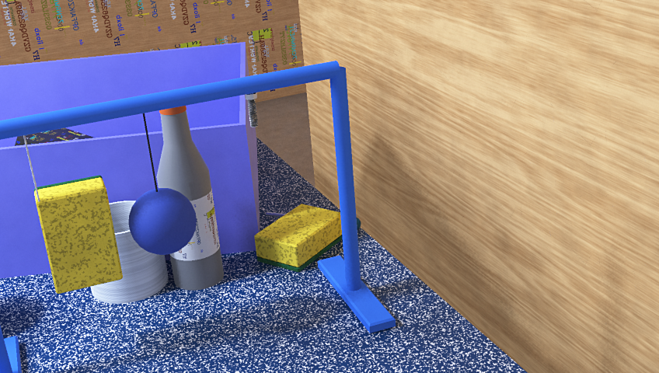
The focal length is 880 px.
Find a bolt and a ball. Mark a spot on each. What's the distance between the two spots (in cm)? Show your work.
Bolt: at (252, 109), depth: about 87.8 cm
Ball: at (162, 221), depth: about 85.4 cm
Gap in the image plane: about 13.9 cm
Depth gap = 87.8 - 85.4 = 2.4 cm
Distance = sqrt(gap in the image plane^2 + depth gap^2) = sqrt(13.9^2 + 2.4^2) = 14.1 cm
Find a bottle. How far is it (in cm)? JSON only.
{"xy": [196, 186], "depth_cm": 99.3}
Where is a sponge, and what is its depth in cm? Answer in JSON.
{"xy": [298, 238], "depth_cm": 106.3}
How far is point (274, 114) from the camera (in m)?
4.21
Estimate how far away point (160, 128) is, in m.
1.46
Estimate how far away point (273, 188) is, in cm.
129.8
